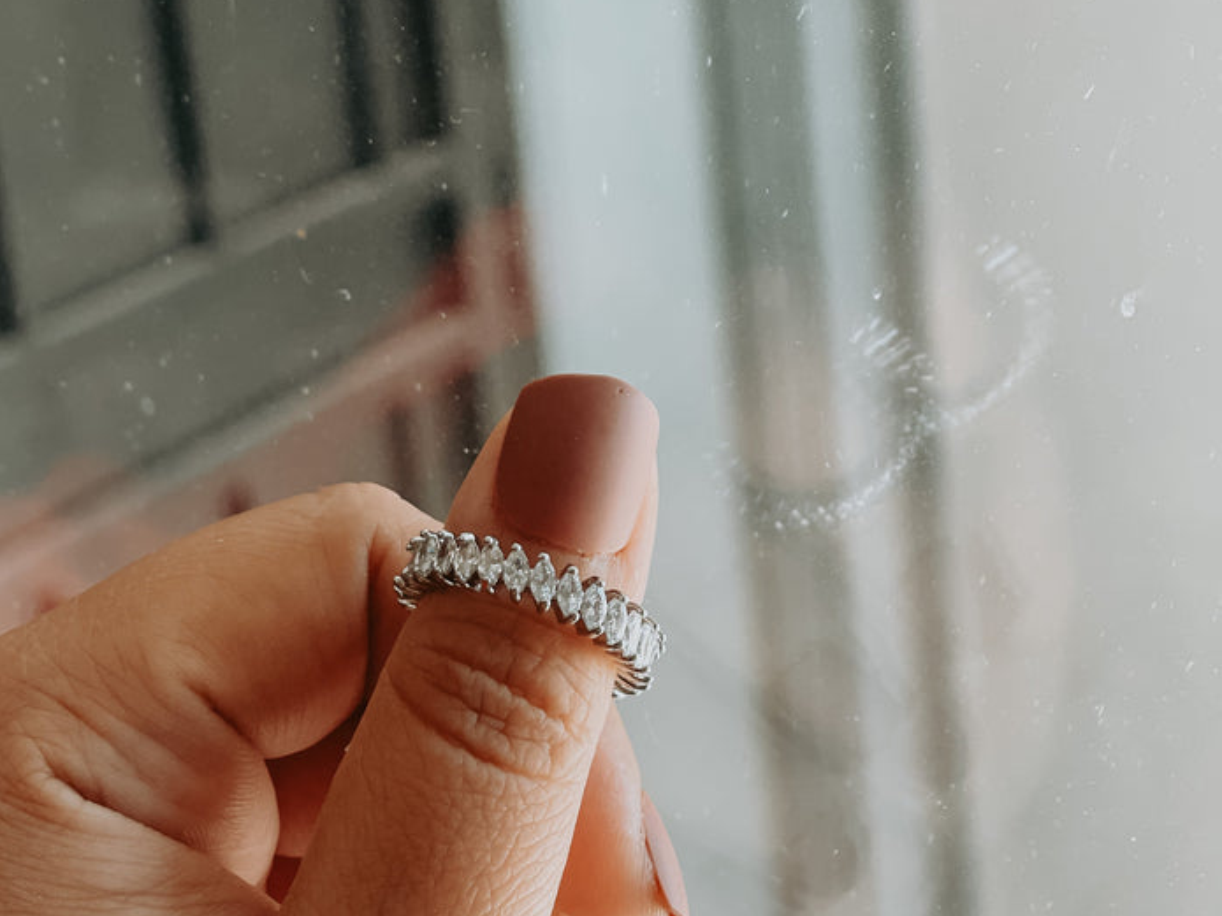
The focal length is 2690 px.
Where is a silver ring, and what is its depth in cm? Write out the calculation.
Location: (542, 595)
Opposite edges: (407, 542), (663, 649)
Size in the image = sqrt((663 - 407)^2 + (649 - 542)^2) = 277 px
Actual size ≈ 2.2 cm
Distance from the camera = focal length * actual size / size in the image = 2690 * 2.2 / 277 = 21.4 cm
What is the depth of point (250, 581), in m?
0.25
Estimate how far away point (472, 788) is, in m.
0.21
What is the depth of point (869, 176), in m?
0.28
